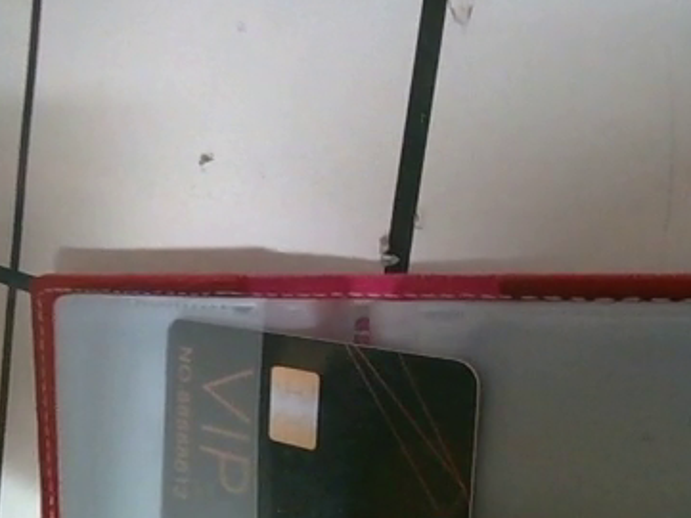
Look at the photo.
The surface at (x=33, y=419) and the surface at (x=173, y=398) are 0.051 m apart.
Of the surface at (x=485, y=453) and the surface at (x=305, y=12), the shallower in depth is the surface at (x=485, y=453).
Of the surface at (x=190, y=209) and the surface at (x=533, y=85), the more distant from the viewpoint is the surface at (x=190, y=209).
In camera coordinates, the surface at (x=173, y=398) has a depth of 0.132 m.
